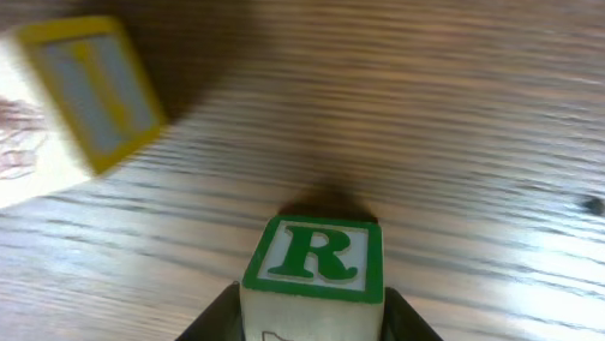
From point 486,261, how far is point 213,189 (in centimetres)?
7.5

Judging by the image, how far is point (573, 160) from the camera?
0.086 meters

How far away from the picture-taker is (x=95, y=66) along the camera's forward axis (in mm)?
80

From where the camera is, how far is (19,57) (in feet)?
0.215

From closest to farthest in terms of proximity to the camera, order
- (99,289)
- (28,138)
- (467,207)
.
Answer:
(28,138) → (467,207) → (99,289)

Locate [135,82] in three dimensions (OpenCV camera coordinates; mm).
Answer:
(-39, -21, 91)

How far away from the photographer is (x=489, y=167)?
9.0 centimetres

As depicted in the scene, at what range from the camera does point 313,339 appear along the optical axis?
0.080 m

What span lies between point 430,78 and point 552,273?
6.1 cm

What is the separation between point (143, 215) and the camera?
0.375 feet

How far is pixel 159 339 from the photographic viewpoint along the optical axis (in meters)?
0.136

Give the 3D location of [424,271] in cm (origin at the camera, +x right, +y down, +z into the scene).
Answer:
(3.3, 2.8, 10.6)

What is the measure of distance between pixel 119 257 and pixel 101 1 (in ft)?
0.246

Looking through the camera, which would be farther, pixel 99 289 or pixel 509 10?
pixel 99 289

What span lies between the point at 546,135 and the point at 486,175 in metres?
0.015

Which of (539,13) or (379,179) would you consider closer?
(539,13)

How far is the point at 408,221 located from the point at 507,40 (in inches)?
1.88

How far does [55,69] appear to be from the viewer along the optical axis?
70mm

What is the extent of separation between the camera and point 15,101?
6.9 centimetres

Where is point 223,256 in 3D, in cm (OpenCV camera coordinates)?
(-2.3, 2.5, 11.6)

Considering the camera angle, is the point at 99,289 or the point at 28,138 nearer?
the point at 28,138

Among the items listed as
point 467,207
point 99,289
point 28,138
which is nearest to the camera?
point 28,138
